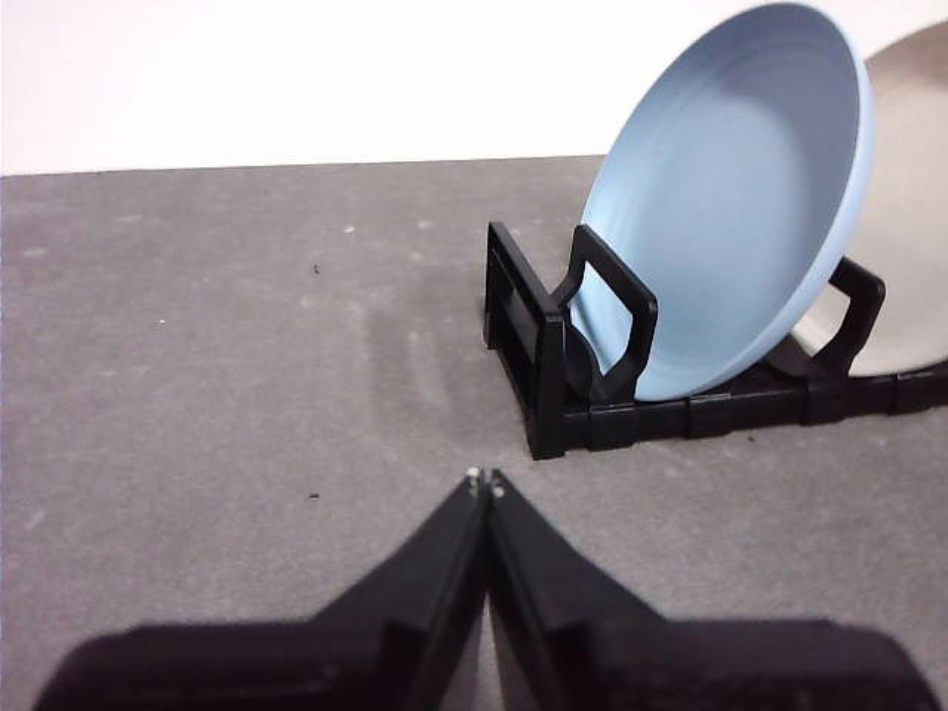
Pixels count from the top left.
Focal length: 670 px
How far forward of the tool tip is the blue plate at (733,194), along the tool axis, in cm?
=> Estimated 23.7 cm.
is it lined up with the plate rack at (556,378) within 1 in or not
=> No.
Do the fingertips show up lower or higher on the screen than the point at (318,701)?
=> The fingertips are higher in the image.
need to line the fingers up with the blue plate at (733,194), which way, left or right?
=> I'm going with right.
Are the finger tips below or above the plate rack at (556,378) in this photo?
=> In the photo, the finger tips are below the plate rack at (556,378).
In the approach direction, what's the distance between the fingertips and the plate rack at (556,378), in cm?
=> Looks like 17.0 cm.
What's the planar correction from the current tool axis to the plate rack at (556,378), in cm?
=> The gripper should go 3.3 cm to the right and 4.6 cm down.
